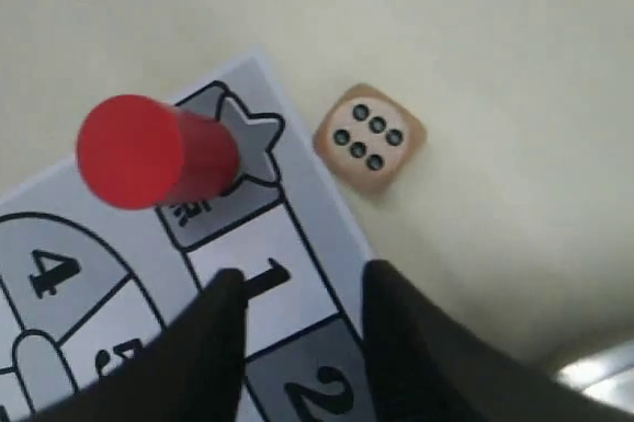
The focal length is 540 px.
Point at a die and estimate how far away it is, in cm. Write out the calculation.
Pixel: (366, 137)
Endpoints: (336, 174), (396, 102)
Size in pixels = sqrt((396 - 336)**2 + (174 - 102)**2) = 94 px
Real size ~ 2.9 cm
Distance from the camera = focal length * real size / size in pixels = 540 * 2.9 / 94 = 16.7 cm
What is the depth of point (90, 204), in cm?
22.1
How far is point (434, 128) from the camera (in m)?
0.195
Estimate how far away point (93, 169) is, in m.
0.160
